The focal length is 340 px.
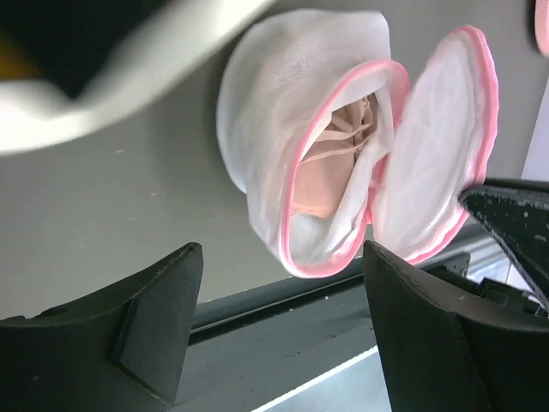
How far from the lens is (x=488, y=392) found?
62 mm

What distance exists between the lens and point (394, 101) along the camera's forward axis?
0.235 m

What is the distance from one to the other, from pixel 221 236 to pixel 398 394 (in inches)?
8.70

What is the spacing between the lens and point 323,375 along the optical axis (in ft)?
1.448

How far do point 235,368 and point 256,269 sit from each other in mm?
111

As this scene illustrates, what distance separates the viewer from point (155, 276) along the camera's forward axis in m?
0.101

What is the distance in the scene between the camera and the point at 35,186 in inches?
8.44

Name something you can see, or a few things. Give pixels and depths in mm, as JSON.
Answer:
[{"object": "pale pink bra", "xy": [330, 167], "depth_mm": 261}]

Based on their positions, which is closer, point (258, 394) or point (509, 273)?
point (258, 394)

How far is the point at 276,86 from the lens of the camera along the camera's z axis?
207mm

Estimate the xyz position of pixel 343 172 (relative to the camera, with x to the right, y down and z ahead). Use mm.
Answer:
(51, -27, 266)

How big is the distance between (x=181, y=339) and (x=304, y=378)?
352mm

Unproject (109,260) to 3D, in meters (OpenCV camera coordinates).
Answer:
(-0.129, 0.041, 0.254)

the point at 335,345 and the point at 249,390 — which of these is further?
the point at 335,345

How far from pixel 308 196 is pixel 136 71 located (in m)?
0.149

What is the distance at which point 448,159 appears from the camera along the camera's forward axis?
17.8 cm

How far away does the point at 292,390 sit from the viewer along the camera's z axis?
16.31 inches
